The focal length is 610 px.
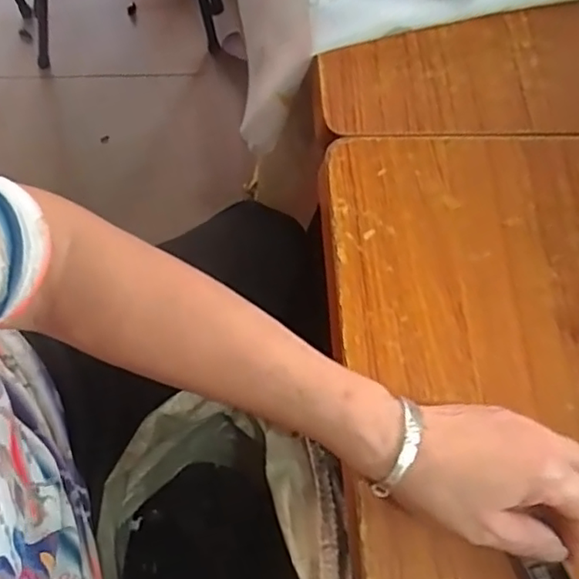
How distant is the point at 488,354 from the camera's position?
0.46 m

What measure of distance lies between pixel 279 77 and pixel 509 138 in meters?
0.19

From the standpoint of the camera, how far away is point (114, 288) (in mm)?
324

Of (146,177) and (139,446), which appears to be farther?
(146,177)

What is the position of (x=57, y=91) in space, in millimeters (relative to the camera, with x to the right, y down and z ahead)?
(-454, -388, 1124)

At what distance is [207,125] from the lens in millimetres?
1117

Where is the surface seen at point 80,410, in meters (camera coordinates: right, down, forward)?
(-0.183, 0.105, 0.510)

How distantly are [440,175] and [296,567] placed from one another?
331 millimetres

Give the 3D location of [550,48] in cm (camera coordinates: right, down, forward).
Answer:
(20.3, -19.6, 54.9)

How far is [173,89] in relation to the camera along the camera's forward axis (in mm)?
1177

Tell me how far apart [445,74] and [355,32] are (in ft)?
0.26

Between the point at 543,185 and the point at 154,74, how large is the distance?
88.6cm

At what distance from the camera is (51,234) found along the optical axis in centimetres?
31.2

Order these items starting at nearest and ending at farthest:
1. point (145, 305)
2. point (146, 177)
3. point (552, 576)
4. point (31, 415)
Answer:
point (145, 305)
point (552, 576)
point (31, 415)
point (146, 177)

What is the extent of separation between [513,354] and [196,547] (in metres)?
0.49

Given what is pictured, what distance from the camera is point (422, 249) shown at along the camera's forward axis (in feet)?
1.56

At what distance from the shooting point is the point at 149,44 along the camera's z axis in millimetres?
1185

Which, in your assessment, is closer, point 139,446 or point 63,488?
point 63,488

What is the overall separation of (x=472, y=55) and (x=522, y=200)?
13.2cm

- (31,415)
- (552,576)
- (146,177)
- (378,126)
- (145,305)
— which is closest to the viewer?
(145,305)

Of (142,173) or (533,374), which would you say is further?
(142,173)

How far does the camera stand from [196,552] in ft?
2.49

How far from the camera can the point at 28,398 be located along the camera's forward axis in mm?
459
